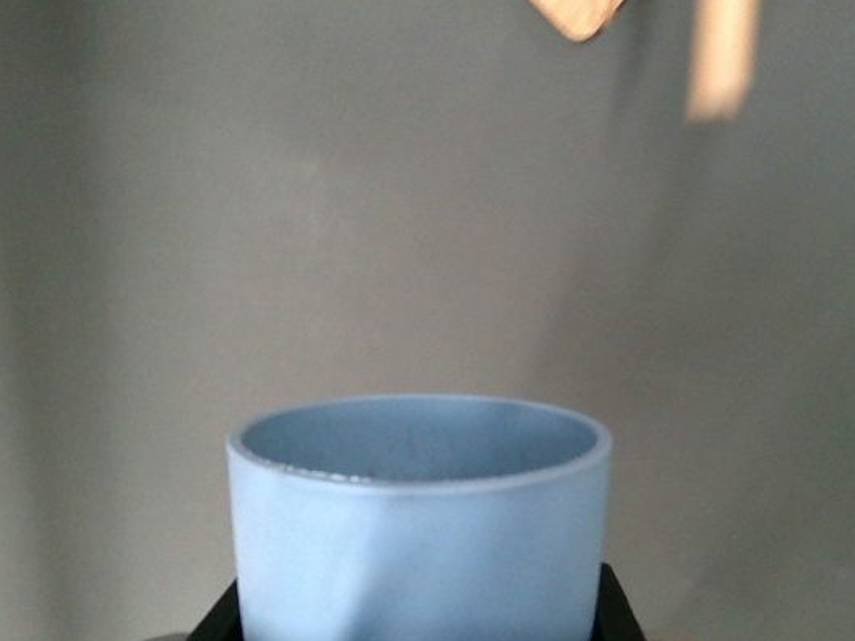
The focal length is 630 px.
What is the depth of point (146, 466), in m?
0.665
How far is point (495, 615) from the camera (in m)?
0.105
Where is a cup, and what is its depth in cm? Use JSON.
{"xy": [417, 534], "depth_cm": 9.8}
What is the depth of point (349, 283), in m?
0.521
